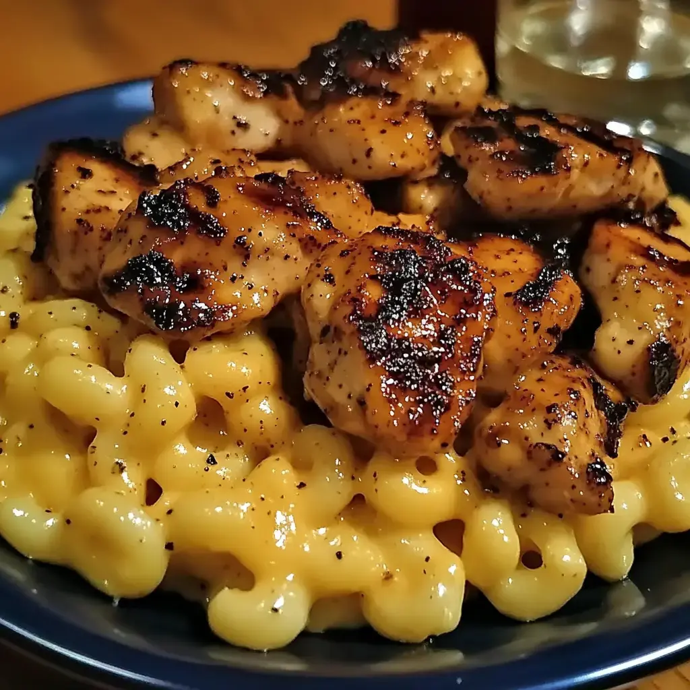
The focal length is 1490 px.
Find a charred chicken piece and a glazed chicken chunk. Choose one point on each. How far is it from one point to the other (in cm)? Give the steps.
Charred chicken piece: at (397, 337), depth ≈ 29.6 cm
Glazed chicken chunk: at (227, 247), depth ≈ 31.1 cm
Difference in the image plane ≈ 4.0 cm
Depth difference = 31.1 - 29.6 = 1.5 cm
Distance = √(difference in the image plane² + depth difference²) = √(4.0² + 1.5²) = 4.3 cm
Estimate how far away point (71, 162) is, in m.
0.34
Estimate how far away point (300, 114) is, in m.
0.36
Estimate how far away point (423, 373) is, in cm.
29.4
